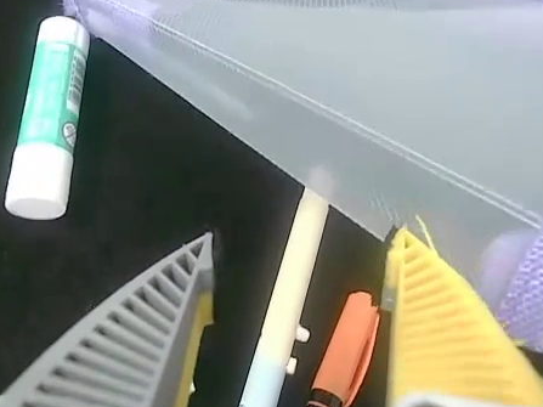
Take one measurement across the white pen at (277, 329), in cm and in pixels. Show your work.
True size ≈ 1.3 cm
Edge pixels: (263, 325), (295, 335)
Apparent size = √((295 − 263)² + (335 − 325)²) = 34 px
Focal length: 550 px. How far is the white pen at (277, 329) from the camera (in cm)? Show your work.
Depth = focal length × true size ÷ apparent size = 550 × 1.3 ÷ 34 = 21.0 cm
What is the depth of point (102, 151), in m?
0.23
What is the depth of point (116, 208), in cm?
22.3
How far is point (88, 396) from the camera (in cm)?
8.3
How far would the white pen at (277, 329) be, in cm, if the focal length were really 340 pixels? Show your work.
Depth = focal length × true size ÷ apparent size = 340 × 1.3 ÷ 34 = 13.0 cm
